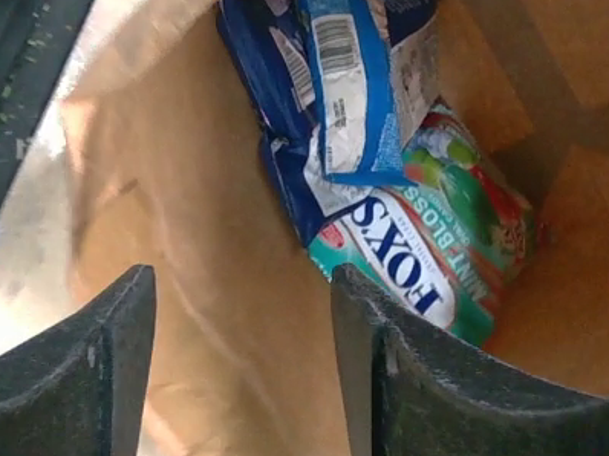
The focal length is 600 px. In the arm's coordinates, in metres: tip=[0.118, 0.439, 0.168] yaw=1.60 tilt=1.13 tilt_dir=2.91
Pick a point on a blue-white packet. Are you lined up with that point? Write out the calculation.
Blue-white packet: pixel (340, 5)
Where the gripper would land if lowered vertically: (81, 295)
Gap right in the image ≈ 0.117 m
Gap up in the image ≈ 0.154 m
Image right, in the arm's axes = (cos(yaw), sin(yaw)) = (cos(1.60), sin(1.60)) = (-0.029, 1.000)
Image up, in the arm's axes = (-sin(yaw), cos(yaw)) = (-1.000, -0.029)
Move = gap right × image right + gap up × image up = 0.117 × (-0.029, 1.000) + 0.154 × (-1.000, -0.029) = (-0.157, 0.113) m
New position = tip + move = (0.118, 0.439) + (-0.157, 0.113) = (-0.039, 0.552) m
Length of the move = √((-0.157)² + 0.113²) = 0.193 m
Lined up (within 0.02 m)? 0.193 ≥ 0.02, so no
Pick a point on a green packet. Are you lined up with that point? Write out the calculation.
Green packet: pixel (442, 241)
Where the gripper would land if lowered vertically: (81, 295)
Gap right in the image ≈ 0.198 m
Gap up in the image ≈ 0.032 m
Image right, in the arm's axes = (cos(yaw), sin(yaw)) = (cos(1.60), sin(1.60)) = (-0.029, 1.000)
Image up, in the arm's axes = (-sin(yaw), cos(yaw)) = (-1.000, -0.029)
Move = gap right × image right + gap up × image up = 0.198 × (-0.029, 1.000) + 0.032 × (-1.000, -0.029) = (-0.038, 0.197) m
New position = tip + move = (0.118, 0.439) + (-0.038, 0.197) = (0.080, 0.636) m
Length of the move = √((-0.038)² + 0.197²) = 0.201 m
Lined up (within 0.02 m)? 0.201 ≥ 0.02, so no
